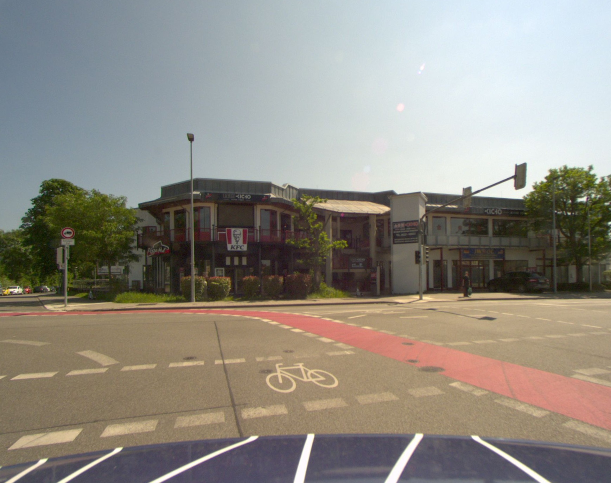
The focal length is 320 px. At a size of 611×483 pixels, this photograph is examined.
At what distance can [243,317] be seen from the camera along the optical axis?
475 inches

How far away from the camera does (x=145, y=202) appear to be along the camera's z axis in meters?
23.4

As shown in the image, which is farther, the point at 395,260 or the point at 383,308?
the point at 395,260

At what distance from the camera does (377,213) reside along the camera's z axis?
83.2ft

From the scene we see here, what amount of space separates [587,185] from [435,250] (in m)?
12.6

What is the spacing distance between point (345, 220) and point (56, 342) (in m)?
28.3

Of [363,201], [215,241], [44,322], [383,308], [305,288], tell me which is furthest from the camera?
[363,201]

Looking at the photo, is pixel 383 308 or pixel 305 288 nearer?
pixel 383 308

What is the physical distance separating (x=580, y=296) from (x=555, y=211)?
22.5 ft

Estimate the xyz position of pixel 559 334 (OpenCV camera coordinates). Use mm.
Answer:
(6511, 2384, 7861)

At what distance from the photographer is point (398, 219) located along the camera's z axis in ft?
82.7

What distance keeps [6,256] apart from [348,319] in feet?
251

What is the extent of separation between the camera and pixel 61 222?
22.4m

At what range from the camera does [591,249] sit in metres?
26.3

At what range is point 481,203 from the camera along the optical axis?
30.5 meters

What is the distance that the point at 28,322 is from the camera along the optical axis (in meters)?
11.4

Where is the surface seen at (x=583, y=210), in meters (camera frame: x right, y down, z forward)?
(23.18, -2.54, 26.61)

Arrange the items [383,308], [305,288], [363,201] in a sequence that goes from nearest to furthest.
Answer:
1. [383,308]
2. [305,288]
3. [363,201]

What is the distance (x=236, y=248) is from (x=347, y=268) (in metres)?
9.58

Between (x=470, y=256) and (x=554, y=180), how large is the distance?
33.1 ft

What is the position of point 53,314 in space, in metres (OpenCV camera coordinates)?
(-11.19, 3.29, 14.20)

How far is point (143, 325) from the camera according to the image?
1010cm

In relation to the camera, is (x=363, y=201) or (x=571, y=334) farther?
(x=363, y=201)
